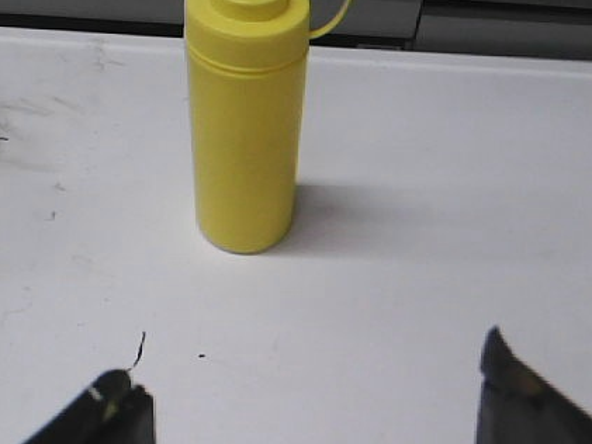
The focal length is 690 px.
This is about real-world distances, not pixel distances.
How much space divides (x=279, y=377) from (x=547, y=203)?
0.775 feet

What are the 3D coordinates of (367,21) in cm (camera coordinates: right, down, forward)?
(6.0, -16.8, 58.3)

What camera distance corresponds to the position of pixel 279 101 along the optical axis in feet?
1.138

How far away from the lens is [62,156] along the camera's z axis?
0.486m

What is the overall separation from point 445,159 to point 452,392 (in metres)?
0.191

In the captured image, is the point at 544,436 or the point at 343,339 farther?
the point at 343,339

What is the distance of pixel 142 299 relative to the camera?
0.414 m

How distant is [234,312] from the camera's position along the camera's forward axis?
0.413 meters

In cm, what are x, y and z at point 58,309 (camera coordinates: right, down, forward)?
(-13.9, 5.1, 40.6)

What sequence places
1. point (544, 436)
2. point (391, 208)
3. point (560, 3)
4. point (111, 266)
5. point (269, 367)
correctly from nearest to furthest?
point (544, 436) → point (269, 367) → point (111, 266) → point (391, 208) → point (560, 3)

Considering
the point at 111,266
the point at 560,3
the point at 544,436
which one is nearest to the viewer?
the point at 544,436

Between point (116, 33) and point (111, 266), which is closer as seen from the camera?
point (111, 266)

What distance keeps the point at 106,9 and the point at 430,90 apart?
10.77 inches

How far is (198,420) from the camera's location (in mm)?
368

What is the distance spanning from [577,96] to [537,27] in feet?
0.221

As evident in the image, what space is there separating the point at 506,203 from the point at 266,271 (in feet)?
0.595

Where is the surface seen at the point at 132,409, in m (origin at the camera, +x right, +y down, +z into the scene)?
(-0.024, 0.028, 0.102)

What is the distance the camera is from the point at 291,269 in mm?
437

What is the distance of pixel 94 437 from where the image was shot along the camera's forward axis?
0.089m

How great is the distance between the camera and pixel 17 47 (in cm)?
55.8

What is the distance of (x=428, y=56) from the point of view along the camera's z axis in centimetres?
59.2

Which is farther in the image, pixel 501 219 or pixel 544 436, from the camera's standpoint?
pixel 501 219

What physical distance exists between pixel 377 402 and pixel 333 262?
9.9 centimetres
